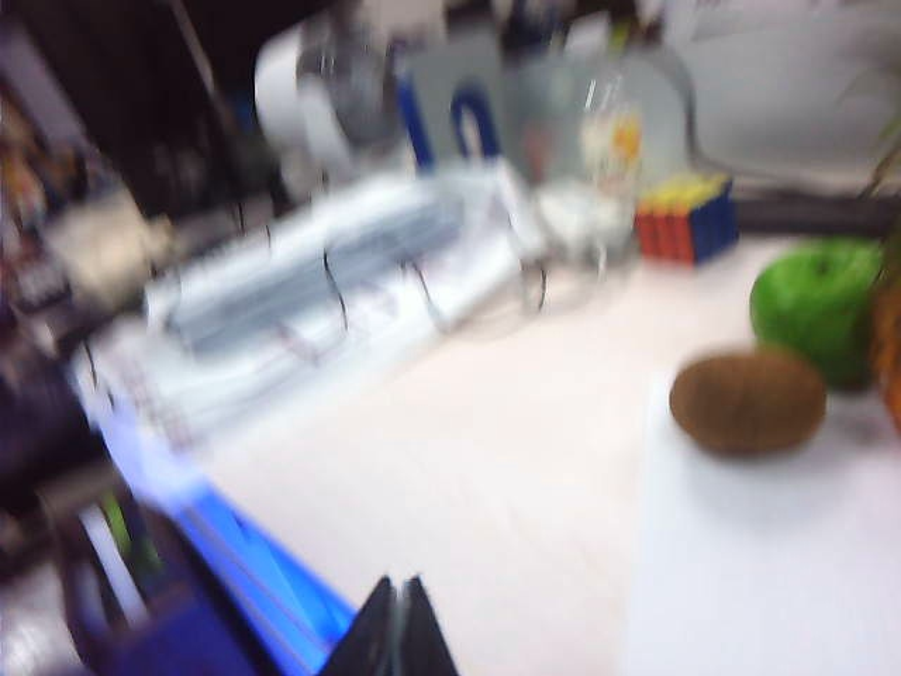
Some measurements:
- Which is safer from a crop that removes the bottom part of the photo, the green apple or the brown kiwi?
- the green apple
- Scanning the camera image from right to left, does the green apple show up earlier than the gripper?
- yes
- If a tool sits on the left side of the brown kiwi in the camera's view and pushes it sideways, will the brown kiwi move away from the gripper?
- yes
